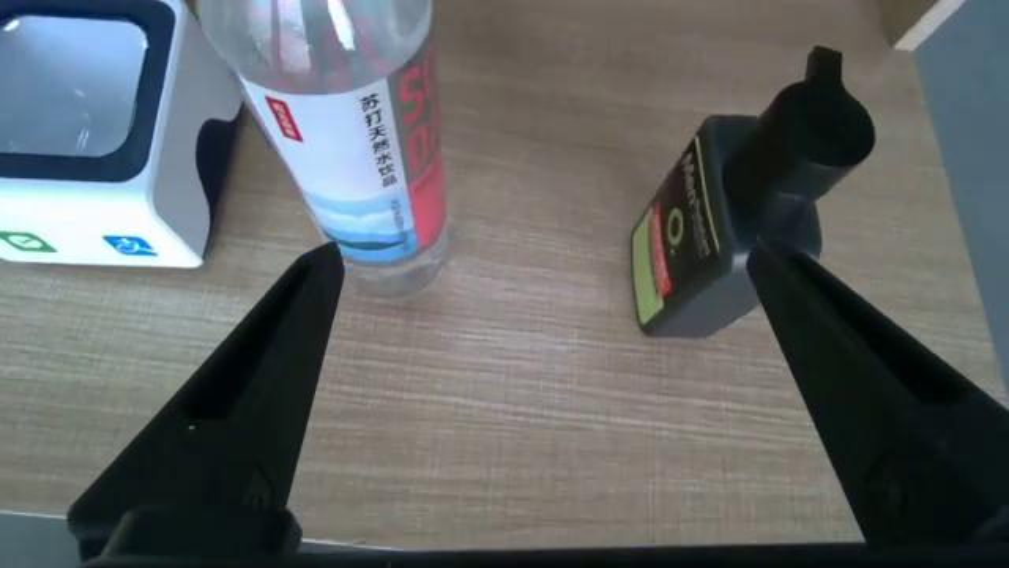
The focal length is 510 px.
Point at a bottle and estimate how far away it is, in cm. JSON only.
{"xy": [762, 164], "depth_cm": 15.7}
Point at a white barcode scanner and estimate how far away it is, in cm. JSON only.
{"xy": [120, 95], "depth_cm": 20.9}
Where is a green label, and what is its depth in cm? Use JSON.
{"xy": [26, 242], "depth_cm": 22.0}
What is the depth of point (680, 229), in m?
0.206
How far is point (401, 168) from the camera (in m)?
0.160
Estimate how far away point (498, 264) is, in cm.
26.4
